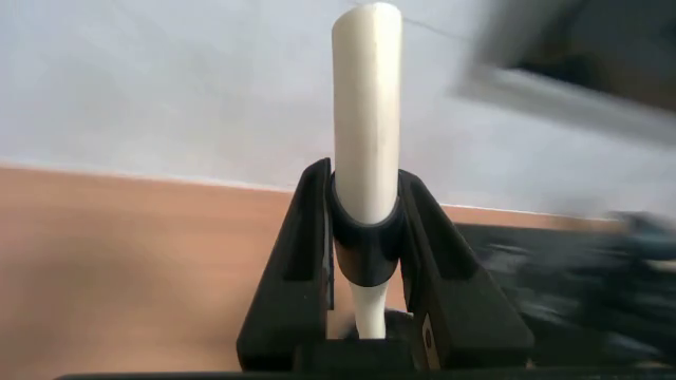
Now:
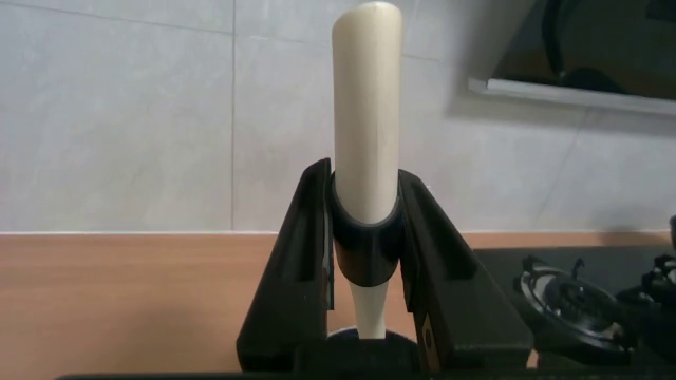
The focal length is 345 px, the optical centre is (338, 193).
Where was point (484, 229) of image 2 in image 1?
[460, 204]
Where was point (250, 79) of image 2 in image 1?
[261, 27]
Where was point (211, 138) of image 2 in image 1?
[210, 85]
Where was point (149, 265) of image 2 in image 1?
[138, 213]
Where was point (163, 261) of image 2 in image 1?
[152, 209]
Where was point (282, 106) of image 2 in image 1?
[290, 61]
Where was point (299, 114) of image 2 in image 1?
[306, 72]
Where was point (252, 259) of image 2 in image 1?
[244, 215]
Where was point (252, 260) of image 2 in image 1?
[244, 216]
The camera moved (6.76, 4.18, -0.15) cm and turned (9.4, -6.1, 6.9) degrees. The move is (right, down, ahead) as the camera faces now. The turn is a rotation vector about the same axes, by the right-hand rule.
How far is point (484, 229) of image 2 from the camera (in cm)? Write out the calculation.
Same point in image 1: (460, 204)
Lens distortion: small
Without the rotation = (460, 204) rotated by (-9.4, 6.1, -6.9) degrees = (509, 245)
Parallax in x = 509 - 484 = 25 px
Pixels from centre = 509 - 338 = 171 px
Depth = (focal length * move right - pixels from centre * move ahead) / parallax = (345 * 6.76 - 171 * (-0.15)) / 25 = (2332.2 - (-25.65)) / 25 = 2357.85 / 25 = 94.3 cm
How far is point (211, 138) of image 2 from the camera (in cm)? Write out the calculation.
Same point in image 1: (210, 85)
Lens distortion: small
Without the rotation = (210, 85) rotated by (-9.4, 6.1, -6.9) degrees = (246, 160)
Parallax in x = 246 - 211 = 35 px
Pixels from centre = 246 - 338 = -92 px
Depth = (focal length * move right - pixels from centre * move ahead) / parallax = (345 * 6.76 - (-92) * (-0.15)) / 35 = (2332.2 - 13.8) / 35 = 2318.4 / 35 = 66.2 cm
